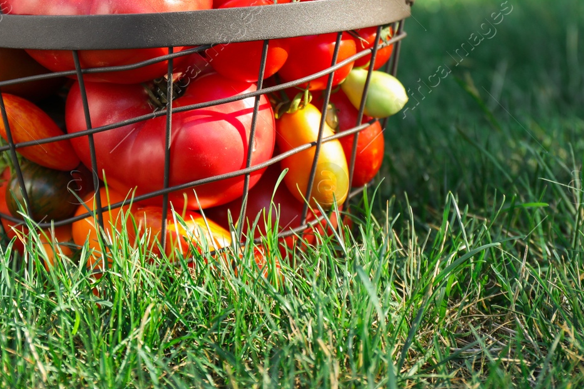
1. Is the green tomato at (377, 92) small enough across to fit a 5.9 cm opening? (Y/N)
Y
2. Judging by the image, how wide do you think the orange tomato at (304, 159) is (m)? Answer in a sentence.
From the image, the width of the orange tomato at (304, 159) is estimated at 0.034 m.
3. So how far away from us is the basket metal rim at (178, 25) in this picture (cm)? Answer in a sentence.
Along the camera's viewing axis, the basket metal rim at (178, 25) is 57.7 cm out.
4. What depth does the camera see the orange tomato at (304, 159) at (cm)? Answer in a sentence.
The distance between the lens and the orange tomato at (304, 159) is 65.4 cm.
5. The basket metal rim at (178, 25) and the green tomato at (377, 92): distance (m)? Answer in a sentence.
The straight-line distance between the basket metal rim at (178, 25) and the green tomato at (377, 92) is 0.152 m.
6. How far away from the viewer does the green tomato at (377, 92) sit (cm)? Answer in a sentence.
From the lens, the green tomato at (377, 92) is about 67.2 cm away.
